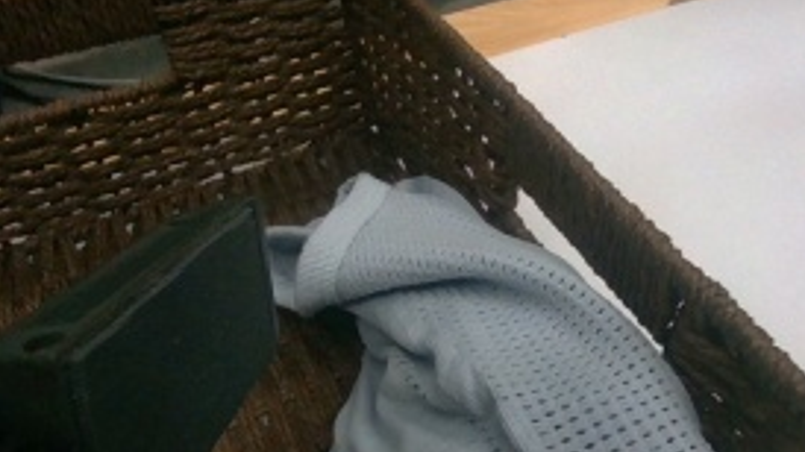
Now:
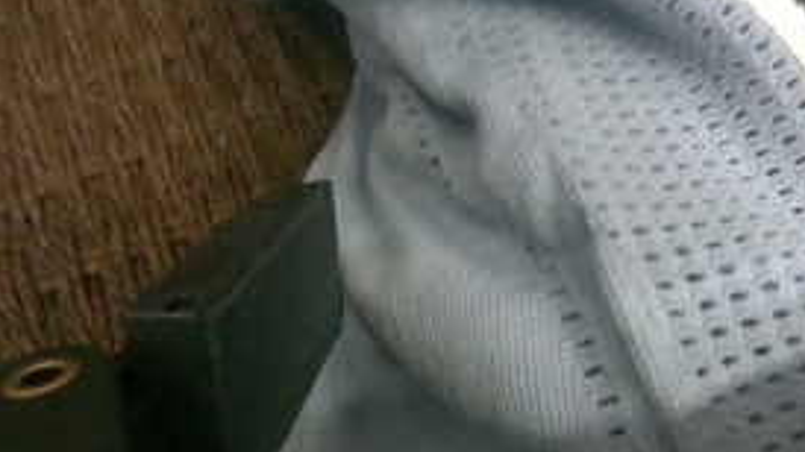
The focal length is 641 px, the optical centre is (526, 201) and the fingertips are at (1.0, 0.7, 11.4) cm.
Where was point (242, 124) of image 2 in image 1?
[281, 407]
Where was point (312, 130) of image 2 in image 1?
[330, 403]
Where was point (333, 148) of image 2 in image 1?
[352, 401]
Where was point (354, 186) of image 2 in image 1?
[368, 416]
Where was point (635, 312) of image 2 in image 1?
[521, 436]
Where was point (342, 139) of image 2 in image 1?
[358, 393]
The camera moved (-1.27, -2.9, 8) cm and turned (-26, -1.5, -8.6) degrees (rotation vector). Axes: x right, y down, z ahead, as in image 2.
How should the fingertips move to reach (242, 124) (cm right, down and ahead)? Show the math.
Same point in image 1: (281, 407)
Lens distortion: small
Corrected for the turn = (281, 407) rotated by (26, 1.5, 8.6) degrees = (301, 73)
Shift in x = 301 - 242 = 59 px
Pixels from centre = 301 - 526 = -225 px
Depth = (focal length * move right - pixels from centre * move ahead) / shift = (641 * (-1.27) - (-225) * 8) / 59 = (-814.07 - (-1800)) / 59 = 985.93 / 59 = 16.7 cm
Right of the camera = (x - centre x) * depth / focal length = (242 - 526) * 16.7 / 641 = -7.4 cm
Down from the camera = (y - centre y) * depth / focal length = (124 - 201) * 16.7 / 641 = -2.0 cm
Offset = (right, down, depth) - fingertips = (-7.4, -2.0, 16.7) - (1.0, 0.7, 11.4) = (-8.4, -2.7, 5.3) cm
If I closed now, would that point be between the fingertips? no
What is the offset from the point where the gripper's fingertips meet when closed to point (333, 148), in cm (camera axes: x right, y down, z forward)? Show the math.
Same point in image 1: (352, 401)
Lens distortion: small
Corrected for the turn = (352, 401) rotated by (26, 1.5, 8.6) degrees = (369, 78)
Shift in y = 78 - 148 = -70 px
Pixels from centre = 78 - 201 = -123 px
Depth = (focal length * move down - pixels from centre * move ahead) / shift = (641 * (-2.9) - (-123) * 8) / (-70) = (-1858.9 - (-984)) / (-70) = -874.9 / (-70) = 12.5 cm
Right of the camera = (x - centre x) * depth / focal length = (333 - 526) * 12.5 / 641 = -3.8 cm
Down from the camera = (y - centre y) * depth / focal length = (148 - 201) * 12.5 / 641 = -1.0 cm
Offset = (right, down, depth) - fingertips = (-3.8, -1.0, 12.5) - (1.0, 0.7, 11.4) = (-4.8, -1.7, 1.1) cm
If I closed now, would that point be between the fingertips? no
